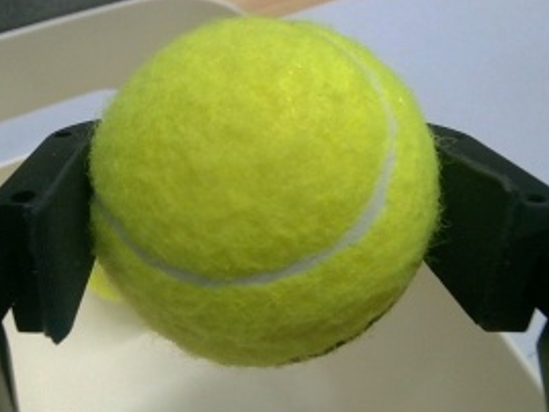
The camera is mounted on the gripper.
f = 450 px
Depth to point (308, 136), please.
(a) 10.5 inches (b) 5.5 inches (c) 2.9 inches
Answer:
c
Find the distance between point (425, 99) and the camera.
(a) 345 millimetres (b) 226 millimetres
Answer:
a
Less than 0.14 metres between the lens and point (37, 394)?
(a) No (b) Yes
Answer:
a
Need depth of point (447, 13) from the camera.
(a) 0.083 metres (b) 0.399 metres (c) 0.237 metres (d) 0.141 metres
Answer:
b
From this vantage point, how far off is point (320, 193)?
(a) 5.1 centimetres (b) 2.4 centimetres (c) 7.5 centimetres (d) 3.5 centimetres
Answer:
c
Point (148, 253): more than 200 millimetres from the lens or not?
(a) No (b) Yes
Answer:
a
